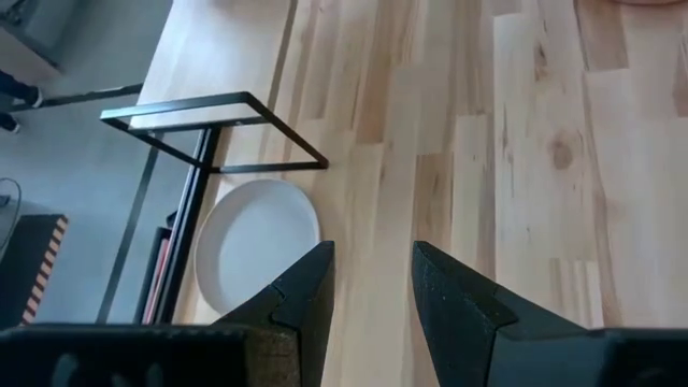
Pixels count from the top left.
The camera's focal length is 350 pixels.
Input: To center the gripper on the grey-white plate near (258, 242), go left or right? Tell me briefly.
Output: From what I can see, left.
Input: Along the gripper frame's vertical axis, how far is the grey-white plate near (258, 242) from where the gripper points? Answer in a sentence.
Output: Go 6.3 inches down.
